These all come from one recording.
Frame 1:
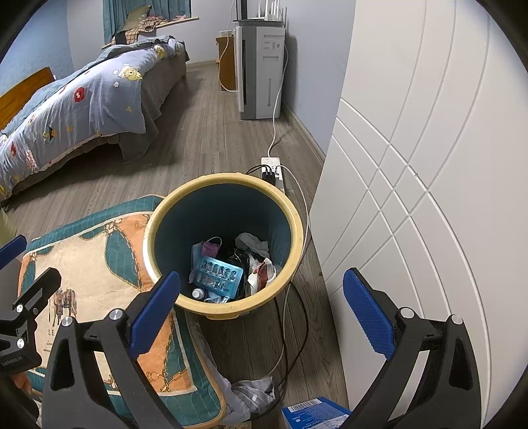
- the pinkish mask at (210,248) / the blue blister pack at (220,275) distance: 0.072 m
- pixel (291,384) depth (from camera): 0.356 m
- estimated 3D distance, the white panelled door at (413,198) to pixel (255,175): 0.641 m
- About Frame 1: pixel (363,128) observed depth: 0.280 m
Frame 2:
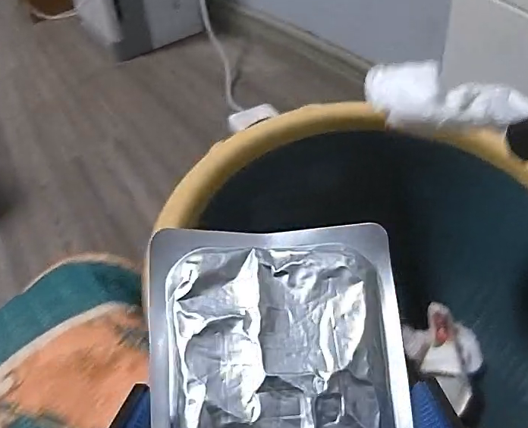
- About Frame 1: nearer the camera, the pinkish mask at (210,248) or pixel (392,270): Pixel (392,270)
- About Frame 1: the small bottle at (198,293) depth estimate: 0.356 m
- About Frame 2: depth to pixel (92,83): 0.973 m
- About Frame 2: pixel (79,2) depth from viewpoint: 1.146 m
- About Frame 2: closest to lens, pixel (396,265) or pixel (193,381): Pixel (193,381)
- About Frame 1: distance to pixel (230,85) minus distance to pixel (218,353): 1.033 m
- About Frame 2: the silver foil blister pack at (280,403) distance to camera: 0.102 m
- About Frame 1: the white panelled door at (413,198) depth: 0.197 m
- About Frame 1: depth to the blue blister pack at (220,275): 0.404 m
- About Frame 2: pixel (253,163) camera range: 0.299 m
